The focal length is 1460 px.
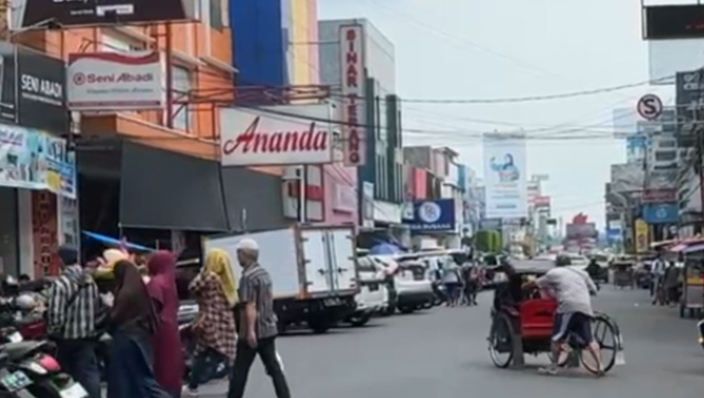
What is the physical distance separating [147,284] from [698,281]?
23.9 m

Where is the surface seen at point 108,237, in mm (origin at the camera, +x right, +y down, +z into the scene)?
(-5025, 803, 30351)

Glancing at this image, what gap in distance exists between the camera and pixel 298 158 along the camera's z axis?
1545 inches

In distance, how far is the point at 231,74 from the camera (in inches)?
1778

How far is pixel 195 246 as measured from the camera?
39.6 m

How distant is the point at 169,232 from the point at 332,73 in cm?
3054

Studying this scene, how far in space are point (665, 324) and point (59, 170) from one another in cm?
1449

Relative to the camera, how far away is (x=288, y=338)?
99.6 feet

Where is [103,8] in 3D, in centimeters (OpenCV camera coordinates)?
(-465, -356, 2768)

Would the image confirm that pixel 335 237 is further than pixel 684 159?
No

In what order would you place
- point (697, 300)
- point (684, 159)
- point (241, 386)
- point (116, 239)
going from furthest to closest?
point (684, 159) > point (697, 300) > point (116, 239) > point (241, 386)

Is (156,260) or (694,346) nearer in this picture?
(156,260)

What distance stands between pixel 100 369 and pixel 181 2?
13801 mm

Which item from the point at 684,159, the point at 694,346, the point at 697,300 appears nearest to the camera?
the point at 694,346

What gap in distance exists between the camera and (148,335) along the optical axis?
49.0 feet

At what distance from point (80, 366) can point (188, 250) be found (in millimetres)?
24369

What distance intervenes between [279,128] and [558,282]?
21.2 m

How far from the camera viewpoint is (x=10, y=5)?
2717cm

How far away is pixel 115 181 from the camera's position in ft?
102

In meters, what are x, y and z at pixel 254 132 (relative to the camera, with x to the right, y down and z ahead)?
(-2.59, -1.77, 39.26)

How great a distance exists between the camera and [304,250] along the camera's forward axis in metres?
30.8

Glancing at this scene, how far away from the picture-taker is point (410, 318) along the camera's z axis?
38.7 meters

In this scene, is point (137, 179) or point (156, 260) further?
point (137, 179)
